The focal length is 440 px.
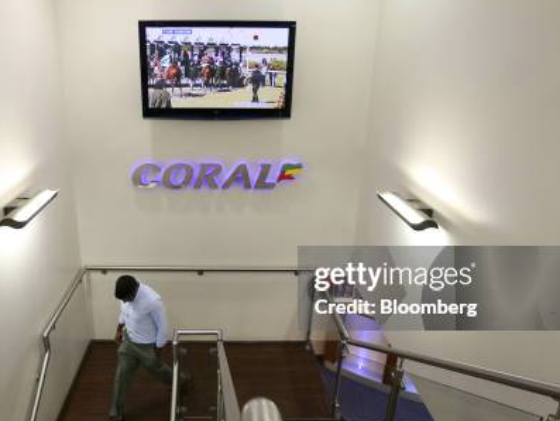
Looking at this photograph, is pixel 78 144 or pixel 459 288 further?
pixel 78 144

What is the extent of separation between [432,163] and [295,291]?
2.77 m

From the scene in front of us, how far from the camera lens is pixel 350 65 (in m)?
4.97

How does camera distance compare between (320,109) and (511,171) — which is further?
(320,109)

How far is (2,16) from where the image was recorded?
2.98 metres

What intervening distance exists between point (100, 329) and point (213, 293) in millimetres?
1599

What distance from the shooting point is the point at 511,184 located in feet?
9.37

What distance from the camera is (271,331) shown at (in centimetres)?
602

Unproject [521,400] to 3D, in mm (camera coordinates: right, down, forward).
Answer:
(1387, 1104, 2815)

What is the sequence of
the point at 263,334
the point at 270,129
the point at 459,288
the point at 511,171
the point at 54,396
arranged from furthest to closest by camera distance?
the point at 263,334 > the point at 270,129 > the point at 54,396 > the point at 459,288 > the point at 511,171

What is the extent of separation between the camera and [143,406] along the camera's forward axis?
15.1 feet

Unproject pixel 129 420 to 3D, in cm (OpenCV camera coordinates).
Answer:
(-157, 217, 442)

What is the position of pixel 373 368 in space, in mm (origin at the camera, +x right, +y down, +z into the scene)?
(964, 1672, 4902)

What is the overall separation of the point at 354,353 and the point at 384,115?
2.64 metres

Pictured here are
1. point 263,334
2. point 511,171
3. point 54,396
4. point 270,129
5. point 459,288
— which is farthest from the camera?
point 263,334

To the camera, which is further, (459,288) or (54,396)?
(54,396)

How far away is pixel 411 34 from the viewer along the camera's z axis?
13.3 feet

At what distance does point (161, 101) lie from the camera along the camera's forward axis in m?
4.67

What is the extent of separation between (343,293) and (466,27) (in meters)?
3.28

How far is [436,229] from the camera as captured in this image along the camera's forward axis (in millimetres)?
3674

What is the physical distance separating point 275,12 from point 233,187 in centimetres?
201

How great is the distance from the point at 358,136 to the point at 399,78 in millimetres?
1044

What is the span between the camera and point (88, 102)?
15.2 ft
